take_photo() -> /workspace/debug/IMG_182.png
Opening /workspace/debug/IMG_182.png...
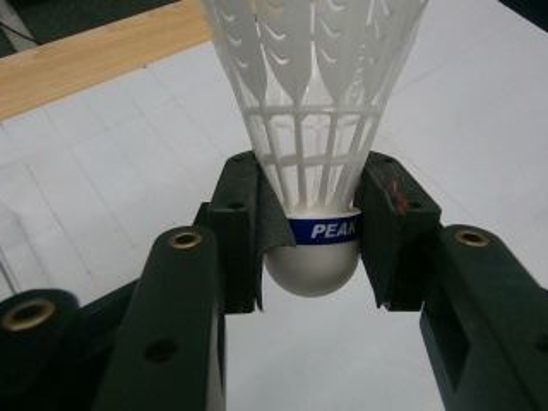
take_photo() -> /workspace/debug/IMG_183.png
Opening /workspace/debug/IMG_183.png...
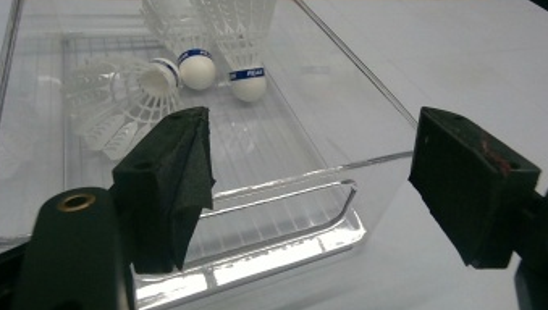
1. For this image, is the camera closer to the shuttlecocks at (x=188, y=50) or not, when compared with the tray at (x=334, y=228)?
No.
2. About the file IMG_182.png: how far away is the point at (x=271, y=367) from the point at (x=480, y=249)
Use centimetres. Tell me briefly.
Somewhere around 17.0 cm.
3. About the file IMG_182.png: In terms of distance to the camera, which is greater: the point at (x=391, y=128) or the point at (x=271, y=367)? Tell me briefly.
The point at (x=391, y=128), I'd say.
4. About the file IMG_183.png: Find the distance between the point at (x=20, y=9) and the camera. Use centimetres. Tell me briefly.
17.9 cm or so.
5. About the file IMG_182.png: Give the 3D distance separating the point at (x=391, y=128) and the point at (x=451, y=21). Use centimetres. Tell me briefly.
Straight line: 18.9 cm.
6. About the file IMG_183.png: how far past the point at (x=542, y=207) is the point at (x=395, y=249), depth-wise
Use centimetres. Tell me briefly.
Looks like 12.4 cm.
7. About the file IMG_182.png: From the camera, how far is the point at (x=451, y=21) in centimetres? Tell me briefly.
About 40.2 cm.
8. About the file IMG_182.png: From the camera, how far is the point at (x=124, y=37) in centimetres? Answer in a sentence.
It's 37.7 cm away.
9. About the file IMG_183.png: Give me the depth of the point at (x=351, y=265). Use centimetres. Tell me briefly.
Depth: 18.3 cm.
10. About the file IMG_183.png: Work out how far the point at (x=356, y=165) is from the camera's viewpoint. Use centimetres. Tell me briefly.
Somewhere near 13.0 cm.
